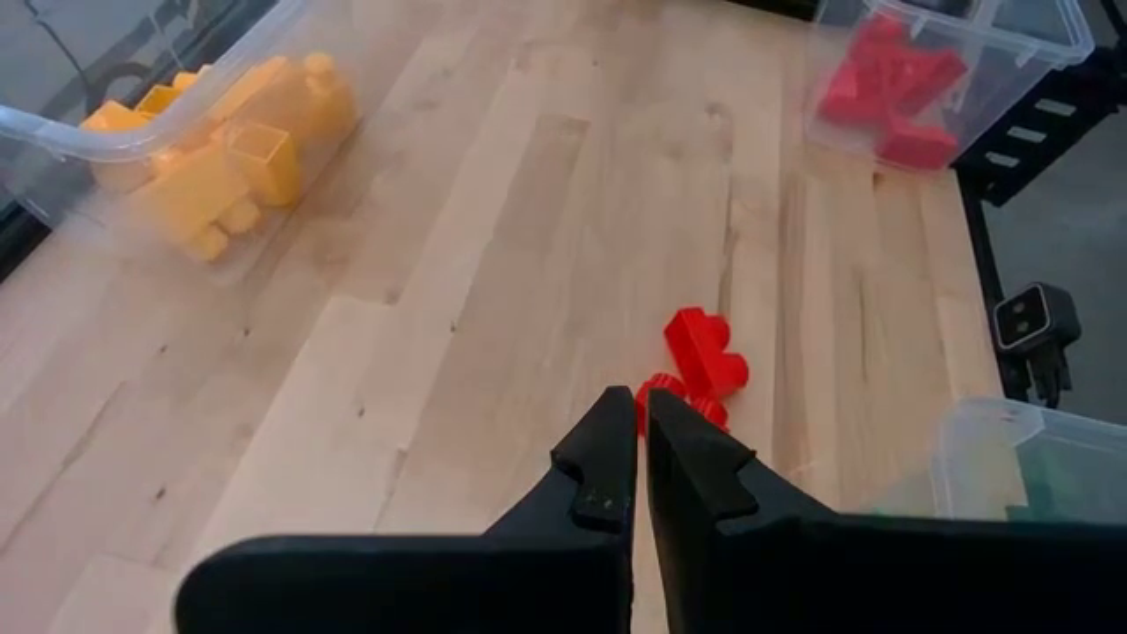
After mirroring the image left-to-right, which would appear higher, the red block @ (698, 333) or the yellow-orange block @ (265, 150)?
The yellow-orange block.

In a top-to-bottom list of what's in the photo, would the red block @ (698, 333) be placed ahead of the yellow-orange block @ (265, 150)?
No.

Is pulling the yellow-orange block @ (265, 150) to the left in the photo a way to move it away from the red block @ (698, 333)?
Yes.

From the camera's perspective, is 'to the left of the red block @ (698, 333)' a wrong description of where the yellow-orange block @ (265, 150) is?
No.

